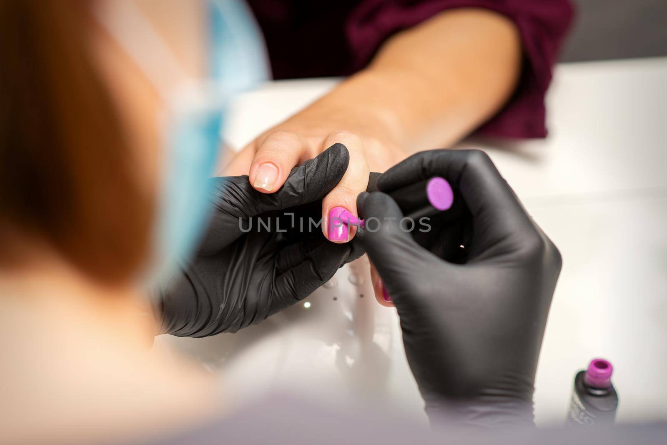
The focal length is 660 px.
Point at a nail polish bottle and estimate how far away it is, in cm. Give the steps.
Location: (593, 396)
Opposite edges: (588, 426), (600, 358)
Span in the image = √((600 - 588)² + (426 - 358)²) = 69 px
Physical span ≈ 4.1 cm
Depth = focal length · physical span / span in the image = 660 · 4.1 / 69 = 39.2 cm
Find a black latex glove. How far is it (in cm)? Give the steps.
Location: (467, 290)
Opposite edges: (437, 152), (495, 423)
Span in the image = √((495 - 437)² + (423 - 152)²) = 277 px
Physical span ≈ 14.8 cm
Depth = focal length · physical span / span in the image = 660 · 14.8 / 277 = 35.3 cm
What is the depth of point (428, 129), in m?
0.560
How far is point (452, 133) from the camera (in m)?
0.572
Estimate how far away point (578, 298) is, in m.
0.463
